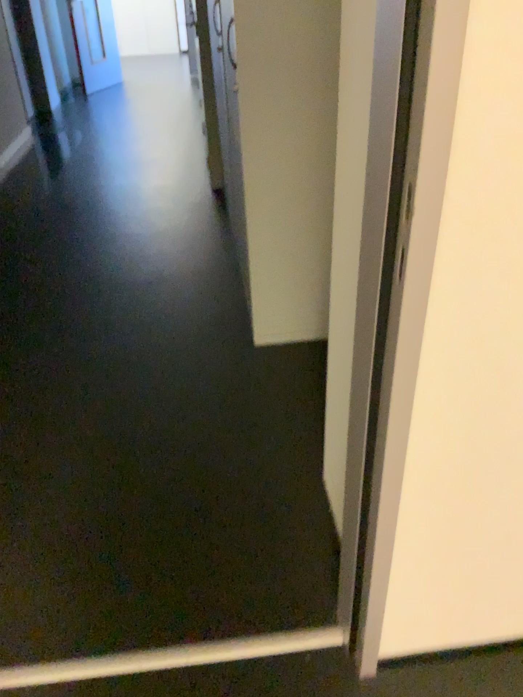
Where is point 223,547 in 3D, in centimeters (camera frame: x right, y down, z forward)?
(-10, 55, 155)

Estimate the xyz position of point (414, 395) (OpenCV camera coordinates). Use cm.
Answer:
(22, 8, 84)

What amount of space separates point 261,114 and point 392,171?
1.29m

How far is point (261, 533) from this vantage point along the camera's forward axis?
5.18ft

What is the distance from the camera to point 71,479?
177cm

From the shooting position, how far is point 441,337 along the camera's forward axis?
2.67 feet

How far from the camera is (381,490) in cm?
93

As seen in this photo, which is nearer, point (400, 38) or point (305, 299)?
point (400, 38)

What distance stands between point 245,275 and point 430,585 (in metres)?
1.45

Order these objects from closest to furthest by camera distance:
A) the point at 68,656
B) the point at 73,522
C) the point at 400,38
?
the point at 400,38 < the point at 68,656 < the point at 73,522

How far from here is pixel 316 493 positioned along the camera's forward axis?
66.6 inches

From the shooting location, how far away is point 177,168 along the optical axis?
4.65m

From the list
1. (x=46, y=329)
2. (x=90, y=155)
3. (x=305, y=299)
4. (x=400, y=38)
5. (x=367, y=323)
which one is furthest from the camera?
(x=90, y=155)

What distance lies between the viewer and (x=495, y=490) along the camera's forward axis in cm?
103

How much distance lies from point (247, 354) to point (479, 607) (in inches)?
53.7

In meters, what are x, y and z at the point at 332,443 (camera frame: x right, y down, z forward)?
(0.16, 0.23, 1.29)

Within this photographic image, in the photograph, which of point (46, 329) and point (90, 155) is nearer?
point (46, 329)

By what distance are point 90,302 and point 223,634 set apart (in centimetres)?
179

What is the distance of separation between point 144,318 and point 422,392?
191 centimetres

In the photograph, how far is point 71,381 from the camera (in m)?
2.23

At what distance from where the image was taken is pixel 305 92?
1.88 metres

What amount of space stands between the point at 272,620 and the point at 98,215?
2.99 meters

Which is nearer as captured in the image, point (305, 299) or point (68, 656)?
point (68, 656)
